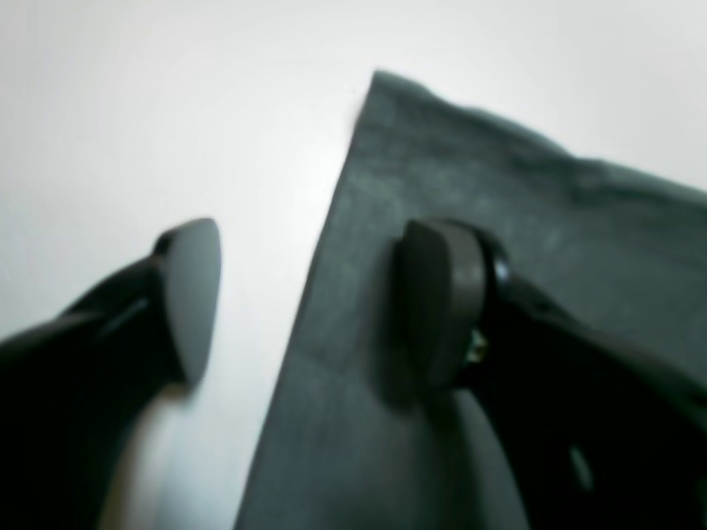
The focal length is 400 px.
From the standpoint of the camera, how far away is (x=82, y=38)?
0.132 m

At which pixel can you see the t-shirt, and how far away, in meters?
[574,243], 0.131 meters

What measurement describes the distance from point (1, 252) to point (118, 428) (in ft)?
0.284

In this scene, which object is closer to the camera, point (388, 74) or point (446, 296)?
point (446, 296)

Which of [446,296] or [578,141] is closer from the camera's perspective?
[446,296]

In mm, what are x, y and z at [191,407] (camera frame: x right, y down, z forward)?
(-46, 40, 109)

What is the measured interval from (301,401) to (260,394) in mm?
12

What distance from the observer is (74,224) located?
118mm

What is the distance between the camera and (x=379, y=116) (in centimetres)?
13.0

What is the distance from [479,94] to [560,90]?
27 mm

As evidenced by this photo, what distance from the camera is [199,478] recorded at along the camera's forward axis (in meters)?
0.105

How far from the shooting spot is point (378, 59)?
0.449ft

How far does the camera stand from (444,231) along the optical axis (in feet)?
0.290

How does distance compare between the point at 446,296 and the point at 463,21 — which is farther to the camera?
the point at 463,21

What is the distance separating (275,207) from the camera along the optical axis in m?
0.123

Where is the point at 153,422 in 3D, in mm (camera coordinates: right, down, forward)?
(-56, 44, 107)

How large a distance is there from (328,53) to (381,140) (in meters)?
0.037

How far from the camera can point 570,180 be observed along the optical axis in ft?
0.432
